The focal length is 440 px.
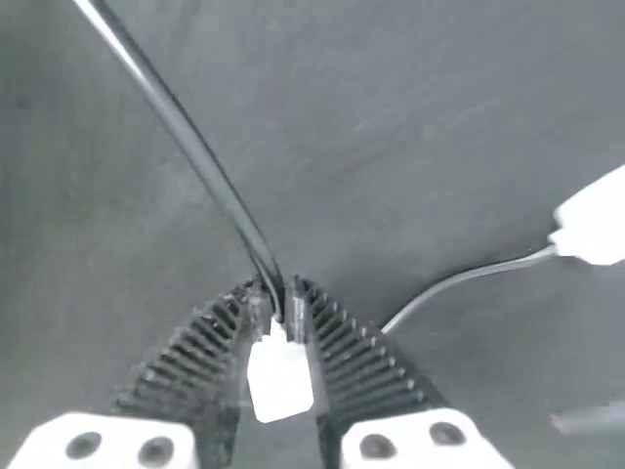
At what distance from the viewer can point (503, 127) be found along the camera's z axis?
0.624 ft

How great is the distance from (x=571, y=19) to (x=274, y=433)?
0.233 meters

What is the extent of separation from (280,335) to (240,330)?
2.2 centimetres

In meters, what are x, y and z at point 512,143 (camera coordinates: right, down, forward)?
(0.089, -0.037, 0.193)

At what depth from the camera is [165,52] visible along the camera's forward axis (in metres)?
0.169

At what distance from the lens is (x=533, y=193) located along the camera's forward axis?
20.1 centimetres

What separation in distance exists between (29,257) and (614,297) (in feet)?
0.903

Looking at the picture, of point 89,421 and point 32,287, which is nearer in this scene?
point 89,421

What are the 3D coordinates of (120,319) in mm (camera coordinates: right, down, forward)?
(-85, 42, 202)

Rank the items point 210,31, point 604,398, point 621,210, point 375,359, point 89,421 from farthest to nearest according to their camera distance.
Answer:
point 604,398 → point 621,210 → point 210,31 → point 375,359 → point 89,421

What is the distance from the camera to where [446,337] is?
22.1cm

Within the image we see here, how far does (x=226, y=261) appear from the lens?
0.649ft

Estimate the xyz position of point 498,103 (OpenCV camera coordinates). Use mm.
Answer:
(80, -52, 187)

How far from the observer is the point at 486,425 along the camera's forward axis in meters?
0.241

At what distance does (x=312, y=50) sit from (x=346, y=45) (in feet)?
0.044

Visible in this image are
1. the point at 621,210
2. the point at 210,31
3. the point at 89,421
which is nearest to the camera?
the point at 89,421

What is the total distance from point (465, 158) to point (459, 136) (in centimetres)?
1.0

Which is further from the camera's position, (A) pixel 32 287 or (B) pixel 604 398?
(B) pixel 604 398

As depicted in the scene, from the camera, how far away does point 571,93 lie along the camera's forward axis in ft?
0.618

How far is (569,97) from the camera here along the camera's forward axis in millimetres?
189

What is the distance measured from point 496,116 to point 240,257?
0.126 metres

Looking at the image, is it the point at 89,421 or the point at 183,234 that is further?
the point at 183,234

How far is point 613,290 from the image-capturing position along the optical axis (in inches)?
8.72
